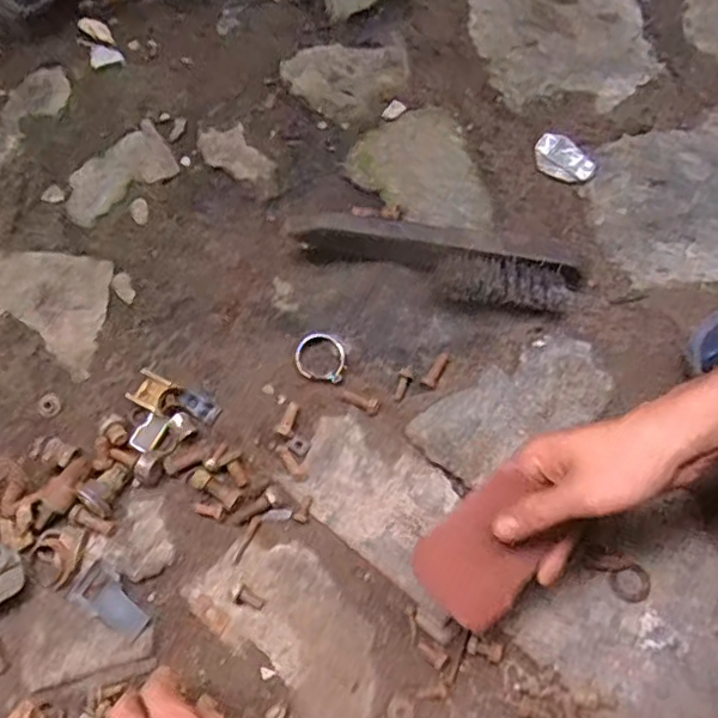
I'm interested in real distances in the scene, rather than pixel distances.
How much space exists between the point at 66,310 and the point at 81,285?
25mm

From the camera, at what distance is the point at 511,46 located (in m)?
0.619

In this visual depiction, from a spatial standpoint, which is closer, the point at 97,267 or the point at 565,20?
the point at 97,267

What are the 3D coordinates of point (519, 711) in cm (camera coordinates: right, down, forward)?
(11.4, 25.0, 48.4)

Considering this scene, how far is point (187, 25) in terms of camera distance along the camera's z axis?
2.139 ft

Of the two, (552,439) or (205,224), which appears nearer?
(552,439)

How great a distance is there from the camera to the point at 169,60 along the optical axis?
64.3 centimetres

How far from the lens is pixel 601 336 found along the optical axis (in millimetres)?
559

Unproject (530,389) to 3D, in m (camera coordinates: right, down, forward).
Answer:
(0.137, 0.024, 0.543)

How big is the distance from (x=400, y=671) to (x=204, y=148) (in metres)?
0.462

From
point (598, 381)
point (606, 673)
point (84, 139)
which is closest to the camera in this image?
point (606, 673)

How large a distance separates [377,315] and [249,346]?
108mm

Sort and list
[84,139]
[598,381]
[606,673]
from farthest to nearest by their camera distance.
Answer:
[84,139] → [598,381] → [606,673]

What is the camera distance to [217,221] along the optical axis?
0.592 meters

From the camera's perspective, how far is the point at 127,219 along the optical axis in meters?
0.585

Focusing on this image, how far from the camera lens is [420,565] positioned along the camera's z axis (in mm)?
436

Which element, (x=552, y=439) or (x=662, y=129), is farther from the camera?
(x=662, y=129)

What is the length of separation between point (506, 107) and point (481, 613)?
1.414ft

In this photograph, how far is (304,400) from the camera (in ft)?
1.790

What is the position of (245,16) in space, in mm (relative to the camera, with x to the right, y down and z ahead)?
(-108, -328, 651)

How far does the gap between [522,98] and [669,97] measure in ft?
0.424

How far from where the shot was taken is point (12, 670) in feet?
1.633

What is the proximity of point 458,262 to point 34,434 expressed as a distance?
1.206 feet
